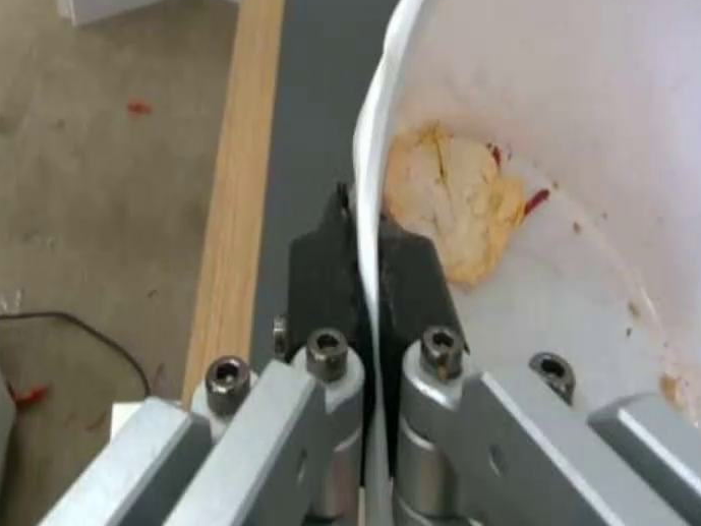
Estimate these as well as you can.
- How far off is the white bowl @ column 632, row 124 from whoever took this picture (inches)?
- It's roughly 8.4 in from the lens.
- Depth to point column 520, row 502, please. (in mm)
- Approximately 76 mm.
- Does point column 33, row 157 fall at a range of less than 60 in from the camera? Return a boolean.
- True
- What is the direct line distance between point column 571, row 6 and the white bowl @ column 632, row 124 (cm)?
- Best guess: 4.9 cm.
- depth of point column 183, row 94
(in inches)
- It's 51.7 in away.
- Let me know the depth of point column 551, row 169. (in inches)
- Its depth is about 8.7 in.
